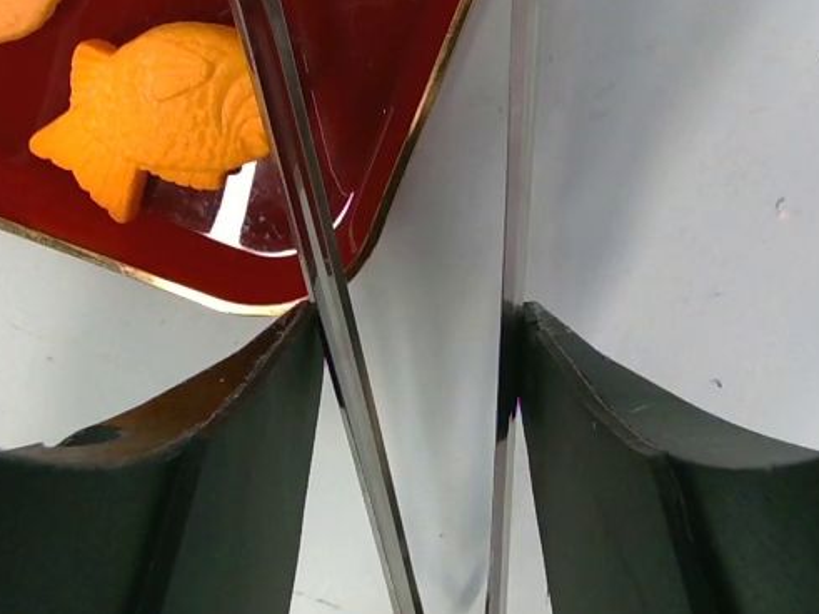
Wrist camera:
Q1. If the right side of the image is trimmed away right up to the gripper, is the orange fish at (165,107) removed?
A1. no

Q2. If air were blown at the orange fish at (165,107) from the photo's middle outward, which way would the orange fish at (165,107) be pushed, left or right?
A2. left

